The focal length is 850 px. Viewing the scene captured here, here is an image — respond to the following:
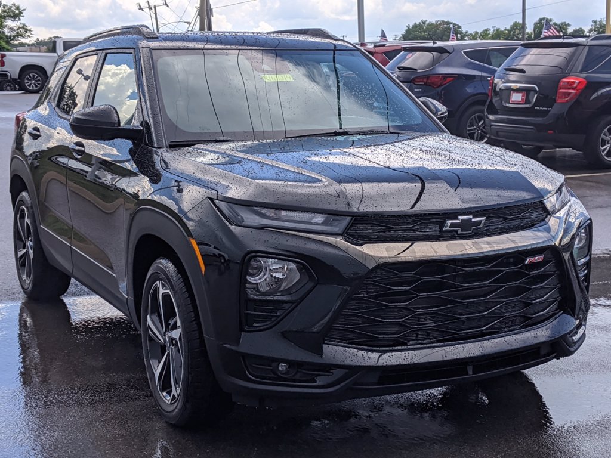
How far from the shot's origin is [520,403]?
4.10m

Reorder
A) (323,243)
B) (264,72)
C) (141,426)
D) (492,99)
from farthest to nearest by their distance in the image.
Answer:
(492,99) > (264,72) > (141,426) > (323,243)

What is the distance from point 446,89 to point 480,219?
36.4 ft

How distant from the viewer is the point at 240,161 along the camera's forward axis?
3754 mm

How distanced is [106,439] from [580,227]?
92.0 inches

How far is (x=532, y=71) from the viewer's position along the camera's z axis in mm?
12008

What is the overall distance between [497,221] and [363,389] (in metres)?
0.87

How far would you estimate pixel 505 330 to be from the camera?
349 centimetres

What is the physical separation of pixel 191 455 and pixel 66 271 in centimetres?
211

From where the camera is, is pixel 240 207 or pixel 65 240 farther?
pixel 65 240

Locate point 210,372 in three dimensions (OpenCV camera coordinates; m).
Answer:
(-0.40, 0.60, 3.57)

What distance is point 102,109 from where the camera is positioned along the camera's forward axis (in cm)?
428

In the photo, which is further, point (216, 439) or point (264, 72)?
point (264, 72)

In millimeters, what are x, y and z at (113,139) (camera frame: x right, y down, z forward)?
(-988, -463, 4363)

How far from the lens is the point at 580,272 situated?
12.7ft

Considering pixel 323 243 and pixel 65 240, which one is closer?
pixel 323 243

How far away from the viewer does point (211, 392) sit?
362 cm

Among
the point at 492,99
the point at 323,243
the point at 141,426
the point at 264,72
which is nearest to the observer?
the point at 323,243

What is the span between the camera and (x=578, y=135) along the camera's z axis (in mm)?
11852

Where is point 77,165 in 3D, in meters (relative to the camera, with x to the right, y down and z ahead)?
(-1.32, -0.37, 4.88)

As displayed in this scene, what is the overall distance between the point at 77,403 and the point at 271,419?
102 cm

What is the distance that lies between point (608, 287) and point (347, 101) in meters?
2.73

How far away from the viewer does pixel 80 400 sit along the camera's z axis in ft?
14.0
